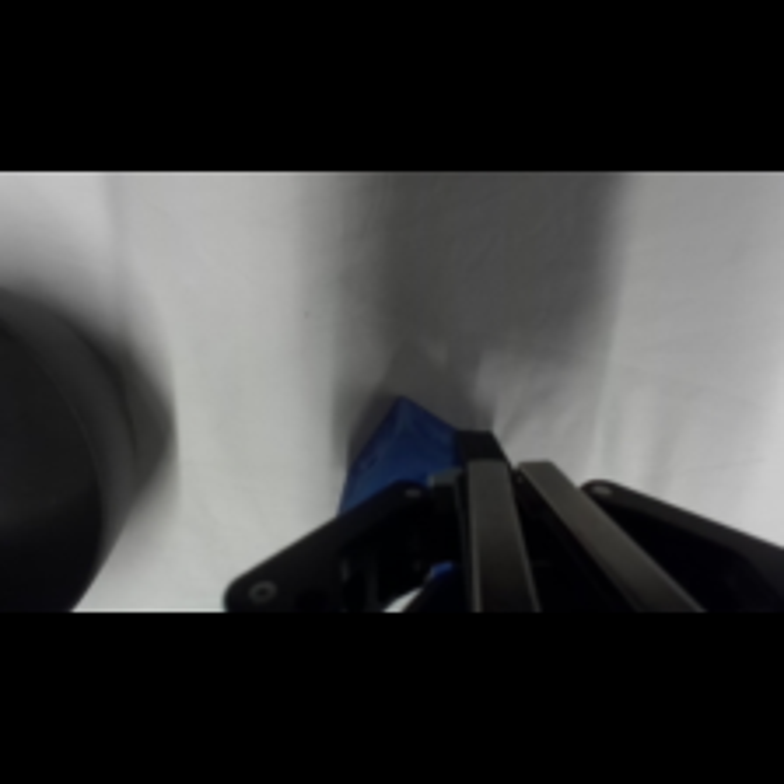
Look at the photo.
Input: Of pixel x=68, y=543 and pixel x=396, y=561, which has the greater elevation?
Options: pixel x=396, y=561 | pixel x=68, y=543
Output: pixel x=396, y=561
